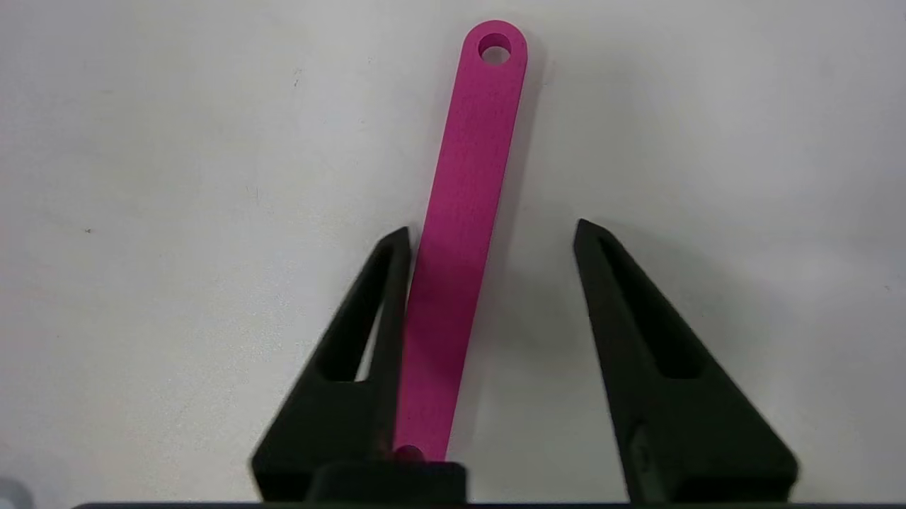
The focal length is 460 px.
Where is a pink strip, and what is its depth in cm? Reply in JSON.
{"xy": [454, 244], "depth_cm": 12.3}
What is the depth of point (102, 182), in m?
0.136
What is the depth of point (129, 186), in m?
0.135
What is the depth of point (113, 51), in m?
0.138
